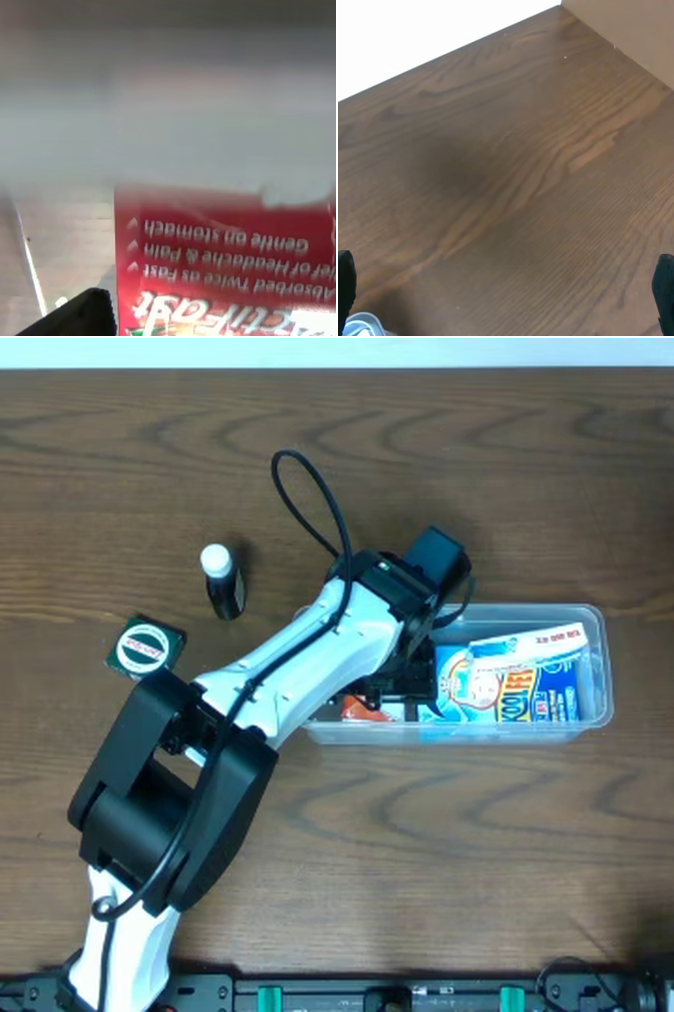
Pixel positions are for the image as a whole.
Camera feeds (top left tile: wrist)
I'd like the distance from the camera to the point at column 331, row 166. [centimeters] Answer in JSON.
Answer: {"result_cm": 10.5}
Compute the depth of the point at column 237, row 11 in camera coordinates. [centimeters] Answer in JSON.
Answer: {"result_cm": 9.5}
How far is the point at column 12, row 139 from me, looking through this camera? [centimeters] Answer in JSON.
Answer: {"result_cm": 12.2}
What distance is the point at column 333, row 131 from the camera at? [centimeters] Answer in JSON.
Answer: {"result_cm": 10.1}
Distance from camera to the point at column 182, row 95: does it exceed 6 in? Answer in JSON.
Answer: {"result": false}
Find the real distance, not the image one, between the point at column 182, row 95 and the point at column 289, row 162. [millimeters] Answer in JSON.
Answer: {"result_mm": 35}
